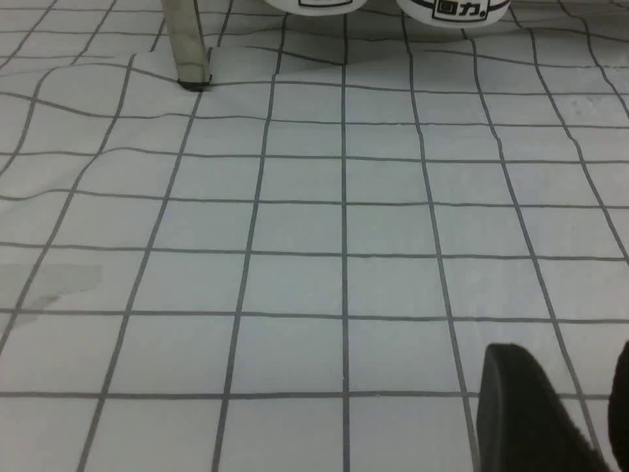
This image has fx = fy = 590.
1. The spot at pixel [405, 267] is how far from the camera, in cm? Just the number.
28
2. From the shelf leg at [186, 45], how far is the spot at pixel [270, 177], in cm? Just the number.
11
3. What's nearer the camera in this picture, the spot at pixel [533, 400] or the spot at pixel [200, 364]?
spot at pixel [533, 400]
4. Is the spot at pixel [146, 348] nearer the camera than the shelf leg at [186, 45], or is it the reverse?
spot at pixel [146, 348]
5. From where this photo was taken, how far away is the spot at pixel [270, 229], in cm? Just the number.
30
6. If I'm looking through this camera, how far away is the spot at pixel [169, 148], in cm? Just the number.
35
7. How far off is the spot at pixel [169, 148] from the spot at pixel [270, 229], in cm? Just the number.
9
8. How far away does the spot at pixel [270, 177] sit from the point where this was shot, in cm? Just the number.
33
